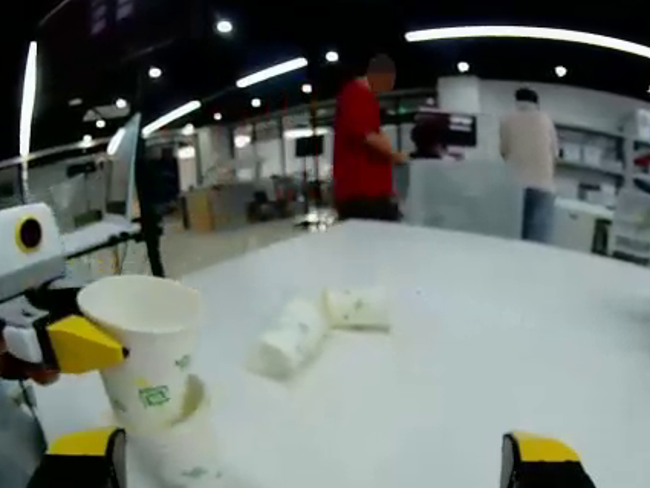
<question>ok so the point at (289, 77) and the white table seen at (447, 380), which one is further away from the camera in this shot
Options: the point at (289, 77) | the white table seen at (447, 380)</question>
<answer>the point at (289, 77)</answer>
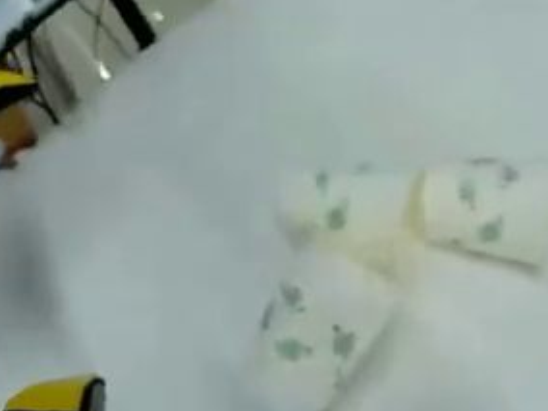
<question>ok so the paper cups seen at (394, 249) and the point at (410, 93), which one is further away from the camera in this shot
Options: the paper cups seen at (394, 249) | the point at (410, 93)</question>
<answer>the point at (410, 93)</answer>
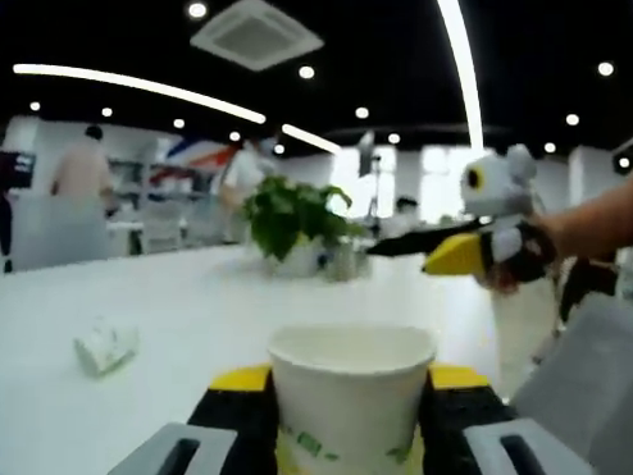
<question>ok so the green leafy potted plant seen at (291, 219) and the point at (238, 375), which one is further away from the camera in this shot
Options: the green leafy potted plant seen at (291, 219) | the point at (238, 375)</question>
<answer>the green leafy potted plant seen at (291, 219)</answer>
